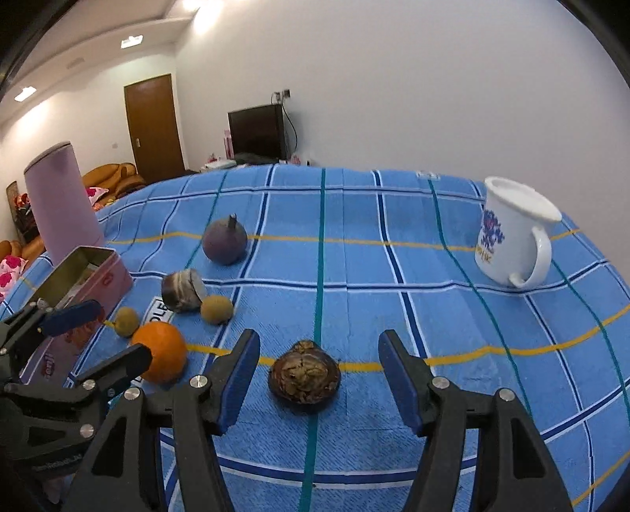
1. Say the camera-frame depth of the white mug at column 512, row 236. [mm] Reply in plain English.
The white mug at column 512, row 236 lies at roughly 175 mm from the camera.
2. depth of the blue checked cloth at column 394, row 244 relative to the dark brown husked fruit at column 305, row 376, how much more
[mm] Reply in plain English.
In this image, the blue checked cloth at column 394, row 244 is behind the dark brown husked fruit at column 305, row 376 by roughly 143 mm.
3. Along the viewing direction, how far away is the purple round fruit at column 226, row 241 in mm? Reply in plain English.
The camera's distance to the purple round fruit at column 226, row 241 comes out to 234 mm.
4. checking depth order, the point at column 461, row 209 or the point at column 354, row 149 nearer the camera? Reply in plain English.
Of the point at column 461, row 209 and the point at column 354, row 149, the one in front from the camera's view is the point at column 461, row 209.
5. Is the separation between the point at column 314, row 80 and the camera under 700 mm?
Nope
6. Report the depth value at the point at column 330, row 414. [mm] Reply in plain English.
The camera's distance to the point at column 330, row 414 comes out to 128 mm.
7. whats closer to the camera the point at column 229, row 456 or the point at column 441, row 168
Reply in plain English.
Between the point at column 229, row 456 and the point at column 441, row 168, the lens is nearest to the point at column 229, row 456.
